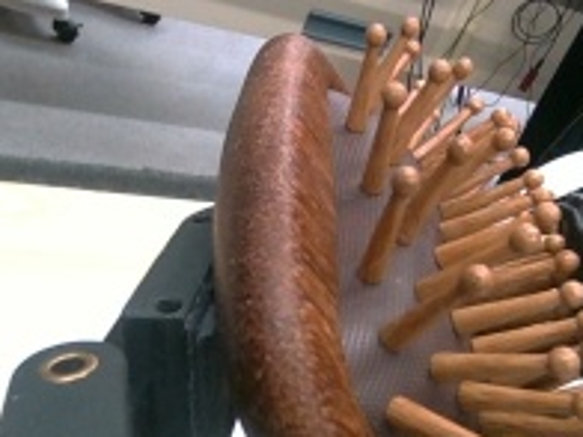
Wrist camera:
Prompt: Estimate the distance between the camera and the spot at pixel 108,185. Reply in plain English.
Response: It's roughly 52.0 in from the lens.

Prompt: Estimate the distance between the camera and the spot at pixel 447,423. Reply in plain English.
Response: It's roughly 3.1 in from the lens.

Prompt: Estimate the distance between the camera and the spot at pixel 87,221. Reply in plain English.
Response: It's roughly 13.1 in from the lens.

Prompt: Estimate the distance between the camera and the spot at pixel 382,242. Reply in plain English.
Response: It's roughly 3.6 in from the lens.

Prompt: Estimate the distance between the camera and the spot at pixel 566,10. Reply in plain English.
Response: It's roughly 58.8 in from the lens.

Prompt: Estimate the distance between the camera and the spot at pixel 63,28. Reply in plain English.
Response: It's roughly 66.9 in from the lens.

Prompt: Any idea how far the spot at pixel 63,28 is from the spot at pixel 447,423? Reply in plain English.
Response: I'd say 71.0 in.

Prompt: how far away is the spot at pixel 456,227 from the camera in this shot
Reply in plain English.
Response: Roughly 4.1 in.

